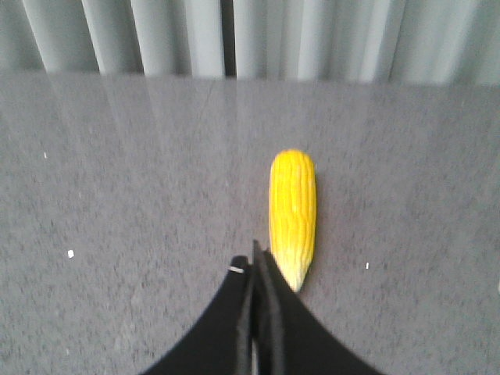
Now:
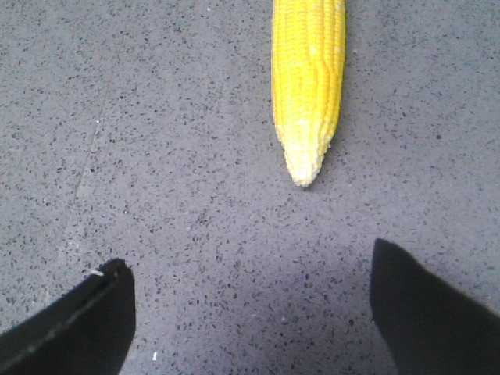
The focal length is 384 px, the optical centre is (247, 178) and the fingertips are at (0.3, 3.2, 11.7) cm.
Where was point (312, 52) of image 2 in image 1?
[294, 209]
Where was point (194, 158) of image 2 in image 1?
[215, 278]
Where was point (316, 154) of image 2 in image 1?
[299, 273]
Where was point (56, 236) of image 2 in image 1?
[114, 330]
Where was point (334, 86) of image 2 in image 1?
[309, 230]
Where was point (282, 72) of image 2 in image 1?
[275, 221]
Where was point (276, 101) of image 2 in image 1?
[272, 239]
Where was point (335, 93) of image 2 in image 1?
[310, 234]
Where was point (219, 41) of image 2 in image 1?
[233, 203]
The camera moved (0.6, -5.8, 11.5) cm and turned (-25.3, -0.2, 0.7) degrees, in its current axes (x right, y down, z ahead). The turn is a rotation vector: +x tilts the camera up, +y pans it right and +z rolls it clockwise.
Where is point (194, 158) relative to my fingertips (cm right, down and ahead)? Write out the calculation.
Same point in image 1: (215, 278)
Lens distortion: small
Without the rotation = (215, 278) rotated by (25.3, 0.2, -0.7) degrees = (217, 106)
Shift in y = 106 - 158 = -52 px
Pixels from centre = 106 - 178 = -72 px
Depth = (focal length * move down - pixels from centre * move ahead) / shift = (384 * (-5.8) - (-72) * 11.5) / (-52) = (-2227.2 - (-828)) / (-52) = -1399.2 / (-52) = 26.9 cm
Right of the camera = (x - centre x) * depth / focal length = (194 - 247) * 26.9 / 384 = -3.7 cm
Down from the camera = (y - centre y) * depth / focal length = (158 - 178) * 26.9 / 384 = -1.4 cm
From the fingertips = (right, down, depth) - fingertips = (-3.7, -1.4, 26.9) - (0.3, 3.2, 11.7) = (-4.0, -4.6, 15.2) cm
Between the fingers? no
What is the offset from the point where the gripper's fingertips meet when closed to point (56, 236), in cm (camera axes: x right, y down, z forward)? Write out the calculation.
Same point in image 1: (114, 330)
Lens distortion: small
Without the rotation = (114, 330) rotated by (25.3, 0.2, -0.7) degrees = (125, 155)
Shift in y = 155 - 236 = -81 px
Pixels from centre = 155 - 178 = -23 px
Depth = (focal length * move down - pixels from centre * move ahead) / shift = (384 * (-5.8) - (-23) * 11.5) / (-81) = (-2227.2 - (-264.5)) / (-81) = -1962.7 / (-81) = 24.2 cm
Right of the camera = (x - centre x) * depth / focal length = (56 - 247) * 24.2 / 384 = -12.0 cm
Down from the camera = (y - centre y) * depth / focal length = (236 - 178) * 24.2 / 384 = 3.7 cm
From the fingertips = (right, down, depth) - fingertips = (-12.0, 3.7, 24.2) - (0.3, 3.2, 11.7) = (-12.3, 0.5, 12.5) cm
Between the fingers? no
